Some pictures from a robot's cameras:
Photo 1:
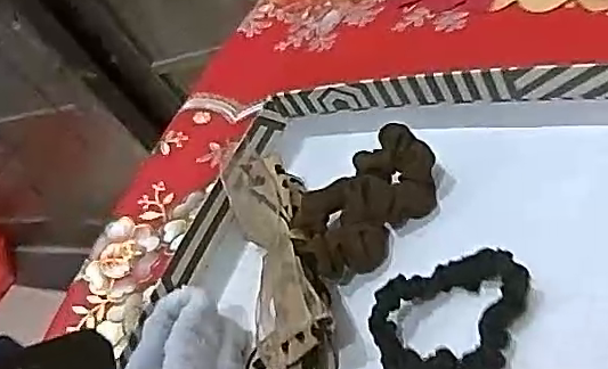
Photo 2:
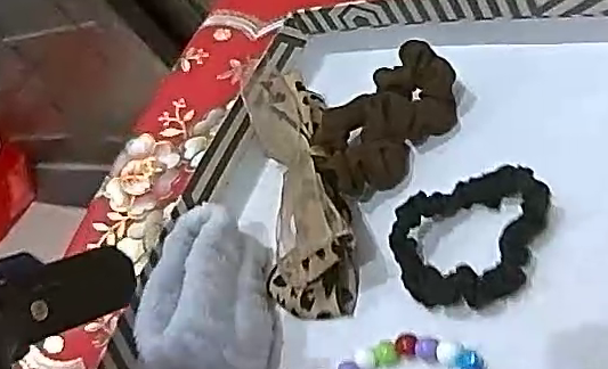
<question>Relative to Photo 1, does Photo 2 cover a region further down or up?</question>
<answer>Down</answer>
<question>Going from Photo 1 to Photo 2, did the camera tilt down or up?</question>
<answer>Down</answer>
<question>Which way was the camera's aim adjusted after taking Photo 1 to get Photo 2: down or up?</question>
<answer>Down</answer>
